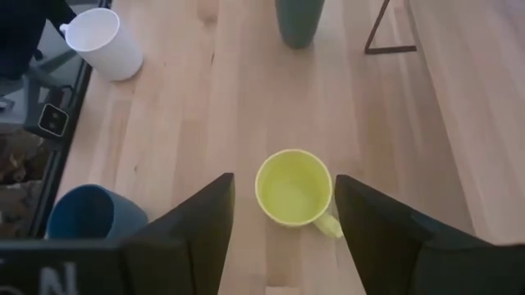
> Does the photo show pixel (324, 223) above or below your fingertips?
below
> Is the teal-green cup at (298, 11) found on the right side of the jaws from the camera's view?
yes
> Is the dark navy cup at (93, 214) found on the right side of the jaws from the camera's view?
no
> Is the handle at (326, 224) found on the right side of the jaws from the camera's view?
yes
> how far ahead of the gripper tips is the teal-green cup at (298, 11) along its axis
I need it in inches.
13.3 in
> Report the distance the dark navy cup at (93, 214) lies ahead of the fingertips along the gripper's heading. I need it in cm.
19.6 cm
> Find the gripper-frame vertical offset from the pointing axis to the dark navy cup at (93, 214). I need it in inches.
down by 5.7 in
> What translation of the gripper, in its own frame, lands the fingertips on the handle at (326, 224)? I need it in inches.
right by 2.4 in / down by 5.0 in / forward by 6.0 in
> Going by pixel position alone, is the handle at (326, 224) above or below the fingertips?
below
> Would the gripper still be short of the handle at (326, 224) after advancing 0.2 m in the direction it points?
no
